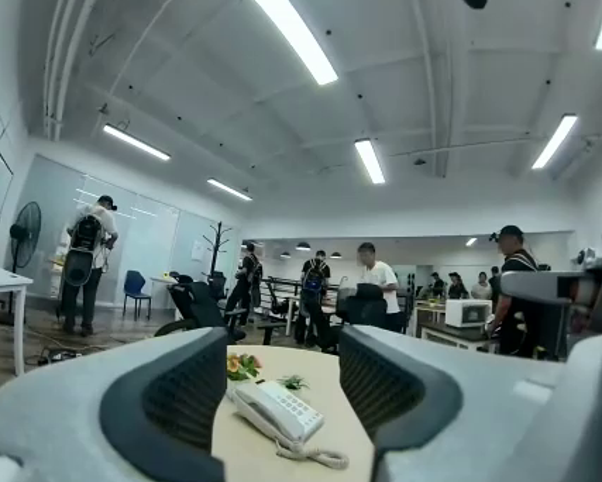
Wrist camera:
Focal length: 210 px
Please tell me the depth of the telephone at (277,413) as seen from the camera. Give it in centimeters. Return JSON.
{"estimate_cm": 42.7}
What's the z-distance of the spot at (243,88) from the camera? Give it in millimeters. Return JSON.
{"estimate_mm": 2689}
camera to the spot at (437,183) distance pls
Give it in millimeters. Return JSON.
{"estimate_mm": 4053}
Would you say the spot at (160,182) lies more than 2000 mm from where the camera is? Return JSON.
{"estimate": true}
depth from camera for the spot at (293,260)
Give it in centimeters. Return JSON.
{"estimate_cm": 656.0}
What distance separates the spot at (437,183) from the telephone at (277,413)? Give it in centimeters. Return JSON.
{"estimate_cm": 495.8}
